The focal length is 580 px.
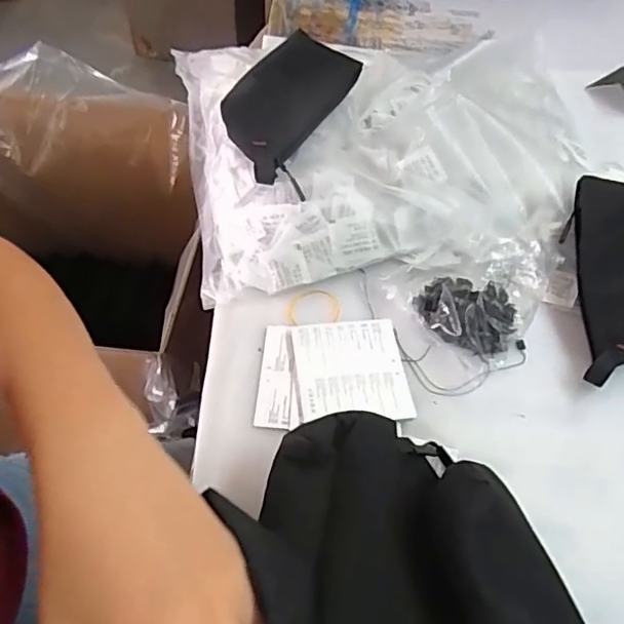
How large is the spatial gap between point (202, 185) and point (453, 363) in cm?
32.2

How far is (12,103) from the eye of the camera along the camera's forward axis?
0.975 meters

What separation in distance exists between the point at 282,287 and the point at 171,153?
0.566 meters

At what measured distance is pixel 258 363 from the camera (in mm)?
510

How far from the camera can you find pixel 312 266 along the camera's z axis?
0.540 meters

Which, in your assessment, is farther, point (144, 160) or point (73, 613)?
point (144, 160)

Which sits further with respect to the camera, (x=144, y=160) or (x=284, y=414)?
(x=144, y=160)

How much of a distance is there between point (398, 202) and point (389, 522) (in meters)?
0.294

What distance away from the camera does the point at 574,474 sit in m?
0.457

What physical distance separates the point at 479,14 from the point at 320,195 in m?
0.590

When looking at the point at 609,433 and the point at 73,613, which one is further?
the point at 609,433

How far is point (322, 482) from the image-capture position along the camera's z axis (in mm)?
375

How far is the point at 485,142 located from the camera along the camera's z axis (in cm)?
58.1

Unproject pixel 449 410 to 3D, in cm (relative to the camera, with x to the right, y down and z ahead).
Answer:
(11.5, 8.2, 48.7)

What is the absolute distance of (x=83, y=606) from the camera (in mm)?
216

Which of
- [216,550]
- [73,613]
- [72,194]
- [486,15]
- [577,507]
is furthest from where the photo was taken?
[72,194]

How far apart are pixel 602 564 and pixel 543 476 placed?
0.231ft

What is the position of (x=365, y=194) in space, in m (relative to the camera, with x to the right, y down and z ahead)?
(0.051, -0.111, 0.544)

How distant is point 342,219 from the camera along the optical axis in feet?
1.746

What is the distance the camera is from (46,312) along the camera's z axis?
1.083 ft

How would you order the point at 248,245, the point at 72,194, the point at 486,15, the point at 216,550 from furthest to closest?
the point at 72,194, the point at 486,15, the point at 248,245, the point at 216,550

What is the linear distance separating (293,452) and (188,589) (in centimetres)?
16.6

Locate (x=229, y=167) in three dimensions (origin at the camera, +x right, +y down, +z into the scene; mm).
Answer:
(-83, -145, 584)
